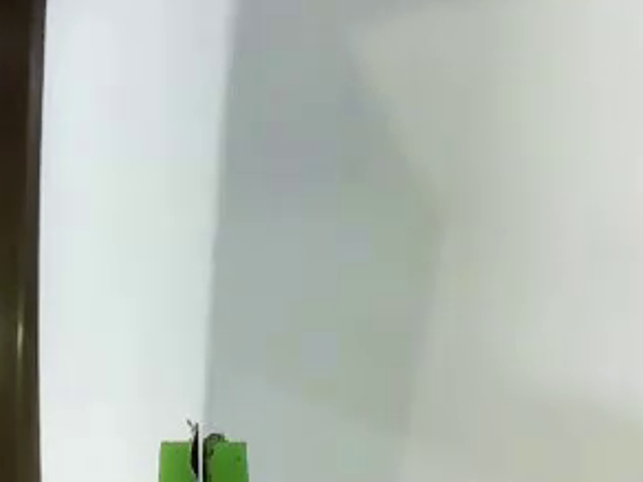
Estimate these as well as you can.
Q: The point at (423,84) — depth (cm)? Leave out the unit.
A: 18.2
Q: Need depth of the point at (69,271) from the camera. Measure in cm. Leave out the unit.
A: 27.1
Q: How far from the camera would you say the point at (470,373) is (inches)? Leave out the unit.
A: 7.3
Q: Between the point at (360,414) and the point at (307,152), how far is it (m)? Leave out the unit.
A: 0.069
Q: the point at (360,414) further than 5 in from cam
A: Yes.
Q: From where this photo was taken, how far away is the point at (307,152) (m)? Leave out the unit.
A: 0.205
